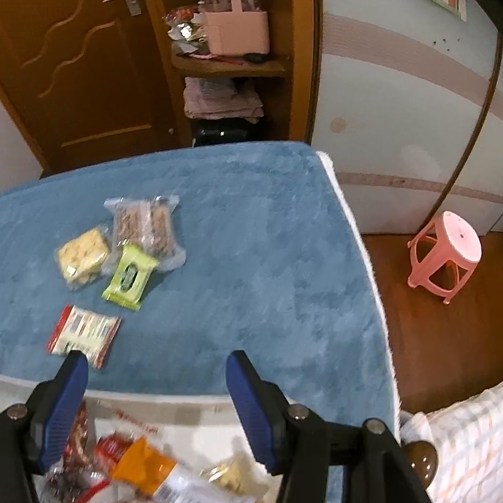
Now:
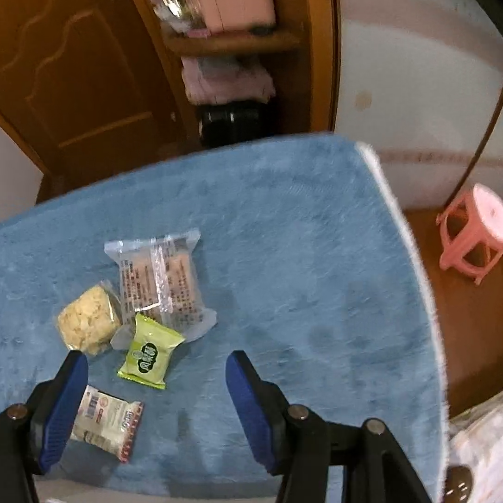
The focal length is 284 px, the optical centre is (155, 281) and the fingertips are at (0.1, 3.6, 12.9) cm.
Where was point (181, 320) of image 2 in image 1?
[158, 252]
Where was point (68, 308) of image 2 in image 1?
[69, 244]
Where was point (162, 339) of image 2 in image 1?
[142, 262]
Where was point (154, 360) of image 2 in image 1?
[134, 279]
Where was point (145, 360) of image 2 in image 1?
[127, 279]
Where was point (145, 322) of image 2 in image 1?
[130, 249]
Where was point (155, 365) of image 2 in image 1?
[134, 284]
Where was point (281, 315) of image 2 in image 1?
[238, 258]
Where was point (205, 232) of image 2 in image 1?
[183, 200]
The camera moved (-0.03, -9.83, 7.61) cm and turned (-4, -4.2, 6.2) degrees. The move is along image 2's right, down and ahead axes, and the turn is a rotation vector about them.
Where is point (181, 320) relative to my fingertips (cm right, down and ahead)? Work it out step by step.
Same point in image 1: (158, 252)
Lens distortion: small
Without the rotation = (158, 252) rotated by (4, 4.2, -6.2) degrees = (175, 230)
Parallax in y = 230 - 320 = -90 px
Pixels from centre = 230 - 281 = -51 px
Depth = (focal length × move down - pixels from centre × move ahead) / parallax = (284 × (-9.83) - (-51) × 7.61) / (-90) = (-2791.72 - (-388.11)) / (-90) = -2403.61 / (-90) = 26.7 cm
Right of the camera = (x - centre x) × depth / focal length = (181 - 155) × 26.7 / 284 = 2.4 cm
Down from the camera = (y - centre y) × depth / focal length = (320 - 281) × 26.7 / 284 = 3.7 cm
From the fingertips = (right, down, depth) - fingertips = (2.4, 3.7, 26.7) - (0.1, 3.6, 12.9) = (2.3, 0.1, 13.8) cm
Is that point where the fingertips would close? no
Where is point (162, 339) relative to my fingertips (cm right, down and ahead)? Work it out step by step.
Same point in image 1: (142, 262)
Lens distortion: small
Without the rotation = (142, 262) rotated by (4, 4.2, -6.2) degrees = (160, 242)
Parallax in y = 242 - 339 = -97 px
Pixels from centre = 242 - 281 = -39 px
Depth = (focal length × move down - pixels from centre × move ahead) / parallax = (284 × (-9.83) - (-39) × 7.61) / (-97) = (-2791.72 - (-296.79)) / (-97) = -2494.93 / (-97) = 25.7 cm
Right of the camera ≈ 0.6 cm
Down from the camera ≈ 5.4 cm
From the fingertips = (right, down, depth) - fingertips = (0.6, 5.4, 25.7) - (0.1, 3.6, 12.9) = (0.5, 1.8, 12.8) cm
Is that point where the fingertips would close? no
